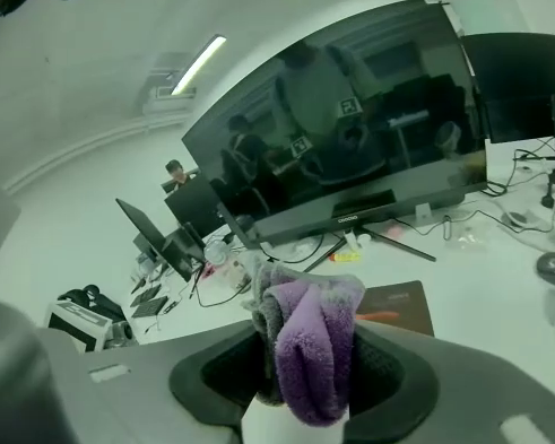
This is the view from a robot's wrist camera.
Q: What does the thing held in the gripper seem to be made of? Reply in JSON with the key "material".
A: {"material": "soft, fluffy fabric"}
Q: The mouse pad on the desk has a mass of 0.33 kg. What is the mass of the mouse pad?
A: The mouse pad has a mass of 0.33 kg.
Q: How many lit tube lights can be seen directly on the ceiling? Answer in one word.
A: One
Q: Is pixel (197, 236) farther from the camera than the cloth located at (308, 340), or is it the other way around? Reply in plain English.
A: Depth comparison of pixel (197, 236) and the cloth located at (308, 340): the farther is pixel (197, 236).
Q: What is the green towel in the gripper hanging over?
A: The towel in the gripper is purple and grey, not green.
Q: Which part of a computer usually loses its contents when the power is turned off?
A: The RAM
